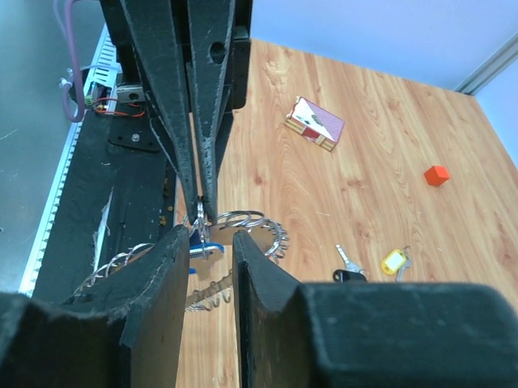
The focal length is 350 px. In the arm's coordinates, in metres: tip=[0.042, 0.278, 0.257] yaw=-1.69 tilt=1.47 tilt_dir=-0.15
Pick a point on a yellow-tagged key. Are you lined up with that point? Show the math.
Yellow-tagged key: pixel (395, 259)
Going straight down, the gripper lands at: (146, 341)
Gap right in the picture: about 0.328 m
Gap up in the picture: about 0.125 m
Picture right, in the arm's axes = (cos(yaw), sin(yaw)) = (cos(-1.69), sin(-1.69)) = (-0.119, -0.993)
Picture up, in the arm's axes = (-sin(yaw), cos(yaw)) = (0.993, -0.119)
Move = gap right * picture right + gap up * picture up = 0.328 * (-0.119, -0.993) + 0.125 * (0.993, -0.119) = (0.085, -0.341) m
Target = tip + move = (0.042, 0.278) + (0.085, -0.341) = (0.127, -0.063) m
Distance to move = sqrt(0.085^2 + (-0.341)^2) = 0.351 m
Lined up (within 0.02 m)? 0.351 >= 0.02, so no
